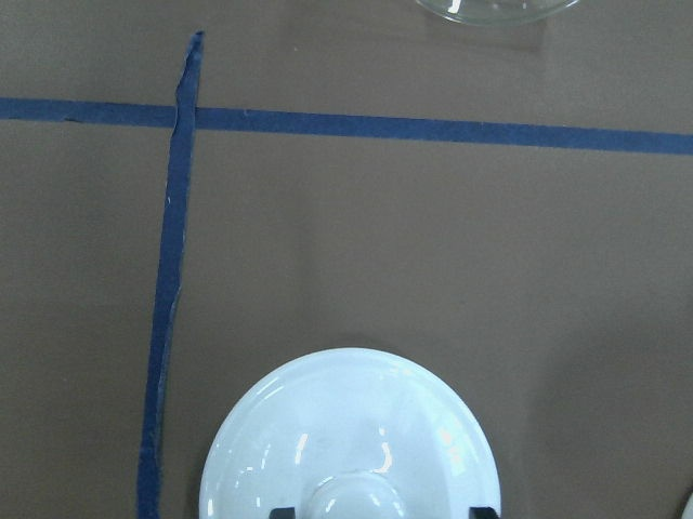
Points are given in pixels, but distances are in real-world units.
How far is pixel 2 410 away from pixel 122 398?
0.05 meters

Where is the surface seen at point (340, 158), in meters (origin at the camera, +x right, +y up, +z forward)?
(-0.003, 0.044, 0.214)

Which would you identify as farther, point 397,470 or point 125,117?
point 125,117

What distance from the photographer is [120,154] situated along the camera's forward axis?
0.689 feet

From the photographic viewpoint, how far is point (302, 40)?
221 mm

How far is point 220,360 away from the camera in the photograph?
7.81 inches

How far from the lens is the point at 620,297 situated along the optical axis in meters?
0.21

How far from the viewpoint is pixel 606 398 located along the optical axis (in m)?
0.20

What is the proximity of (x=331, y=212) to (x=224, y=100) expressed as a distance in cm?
6.7

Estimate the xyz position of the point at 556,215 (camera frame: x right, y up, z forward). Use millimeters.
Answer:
(89, 20, 214)

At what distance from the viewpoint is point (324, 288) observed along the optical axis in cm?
20.5

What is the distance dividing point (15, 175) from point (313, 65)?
13.3 centimetres

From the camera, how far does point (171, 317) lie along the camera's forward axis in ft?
0.66

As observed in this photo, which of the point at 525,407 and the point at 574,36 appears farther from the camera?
the point at 574,36

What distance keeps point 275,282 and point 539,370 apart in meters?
0.11

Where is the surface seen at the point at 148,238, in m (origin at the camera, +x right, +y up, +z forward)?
(-0.081, 0.010, 0.205)

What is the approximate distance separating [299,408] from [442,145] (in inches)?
4.86

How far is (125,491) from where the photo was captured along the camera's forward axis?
7.45 inches

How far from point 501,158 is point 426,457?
0.13 meters

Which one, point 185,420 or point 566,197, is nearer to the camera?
point 185,420

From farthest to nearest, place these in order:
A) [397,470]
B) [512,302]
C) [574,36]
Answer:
[574,36] → [512,302] → [397,470]

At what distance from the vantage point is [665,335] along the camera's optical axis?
0.681 feet

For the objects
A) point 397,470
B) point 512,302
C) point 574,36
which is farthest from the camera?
point 574,36
